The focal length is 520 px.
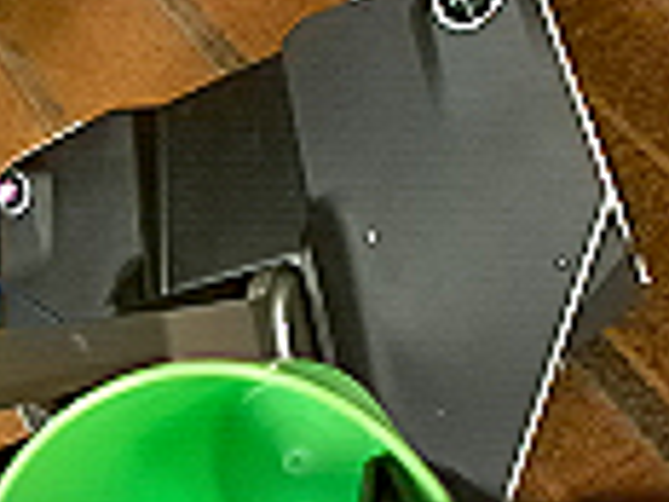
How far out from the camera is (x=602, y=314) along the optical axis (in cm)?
38.5

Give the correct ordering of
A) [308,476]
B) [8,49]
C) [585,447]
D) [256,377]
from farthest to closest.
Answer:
[8,49] > [585,447] > [308,476] > [256,377]

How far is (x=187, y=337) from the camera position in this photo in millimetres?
305

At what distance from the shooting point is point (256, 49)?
82.8 cm

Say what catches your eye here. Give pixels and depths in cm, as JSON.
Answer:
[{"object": "green bowl", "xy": [204, 452], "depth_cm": 17.3}]

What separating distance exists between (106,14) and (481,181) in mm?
853

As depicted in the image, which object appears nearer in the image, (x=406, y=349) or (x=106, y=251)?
(x=406, y=349)

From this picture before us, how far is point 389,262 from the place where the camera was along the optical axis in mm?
424

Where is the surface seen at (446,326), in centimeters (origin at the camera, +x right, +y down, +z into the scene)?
(8.5, 5.7, 39.8)

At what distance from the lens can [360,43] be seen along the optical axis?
0.458 meters

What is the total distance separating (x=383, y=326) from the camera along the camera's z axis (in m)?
0.412

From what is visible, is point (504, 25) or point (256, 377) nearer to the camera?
point (256, 377)

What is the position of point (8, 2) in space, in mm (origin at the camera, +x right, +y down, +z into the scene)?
(-666, -508, 1052)

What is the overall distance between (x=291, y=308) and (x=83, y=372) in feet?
0.547

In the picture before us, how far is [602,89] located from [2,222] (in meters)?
0.752

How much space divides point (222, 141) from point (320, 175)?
5.61 inches

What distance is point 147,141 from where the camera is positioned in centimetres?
57.6

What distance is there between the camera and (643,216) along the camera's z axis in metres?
0.636
